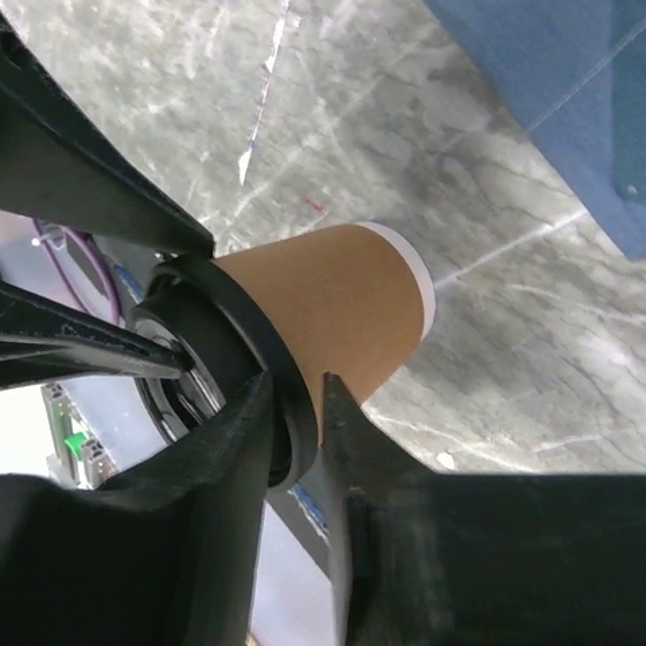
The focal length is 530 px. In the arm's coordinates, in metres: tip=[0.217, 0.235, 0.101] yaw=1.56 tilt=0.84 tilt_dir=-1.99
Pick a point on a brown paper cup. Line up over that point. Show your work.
Brown paper cup: pixel (347, 295)
Spot straight below the gripper: (300, 382)
Error right in the picture ≈ -0.017 m (as if seen from straight overhead; perspective puts the point's pixel right of the landing spot)
Error up in the picture ≈ 0.006 m
Picture right, in the arm's axes = (cos(yaw), sin(yaw)) = (cos(1.56), sin(1.56)) = (0.011, 1.000)
Picture up, in the arm's axes = (-sin(yaw), cos(yaw)) = (-1.000, 0.011)
Move = error right × picture right + error up × picture up = -0.017 × (0.011, 1.000) + 0.006 × (-1.000, 0.011) = (-0.006, -0.017) m
Target = tip + move = (0.217, 0.235) + (-0.006, -0.017) = (0.211, 0.218) m
Length of the move = √((-0.006)² + (-0.017)²) = 0.018 m
Already lined up (within 0.02 m)? 0.018 < 0.02, so yes
